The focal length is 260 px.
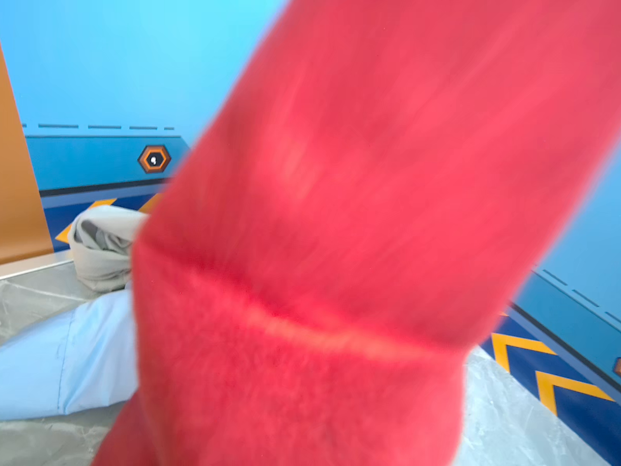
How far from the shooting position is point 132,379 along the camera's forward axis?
0.773 ft

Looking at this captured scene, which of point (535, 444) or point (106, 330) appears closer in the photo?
point (106, 330)

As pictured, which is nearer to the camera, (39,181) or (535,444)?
(39,181)

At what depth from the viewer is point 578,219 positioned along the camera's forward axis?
470mm

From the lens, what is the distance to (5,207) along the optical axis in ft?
0.858

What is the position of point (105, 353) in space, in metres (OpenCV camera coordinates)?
(-0.205, 0.112, 0.239)

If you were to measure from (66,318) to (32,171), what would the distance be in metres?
0.164

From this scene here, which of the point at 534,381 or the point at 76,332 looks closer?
the point at 76,332

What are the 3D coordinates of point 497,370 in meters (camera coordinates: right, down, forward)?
(0.322, 0.224, 0.504)

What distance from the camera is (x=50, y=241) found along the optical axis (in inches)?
12.52

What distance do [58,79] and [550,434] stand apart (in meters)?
0.783

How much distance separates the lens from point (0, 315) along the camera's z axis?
0.788 feet

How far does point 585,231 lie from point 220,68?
605 millimetres

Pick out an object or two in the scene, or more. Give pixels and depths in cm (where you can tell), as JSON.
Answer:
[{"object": "light blue garment", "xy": [61, 358], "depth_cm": 22.1}, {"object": "red cloth", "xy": [339, 242]}]

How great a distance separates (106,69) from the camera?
0.259m

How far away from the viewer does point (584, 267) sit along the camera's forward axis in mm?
475

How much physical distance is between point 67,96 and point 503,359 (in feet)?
2.627

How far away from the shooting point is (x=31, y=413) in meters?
0.202
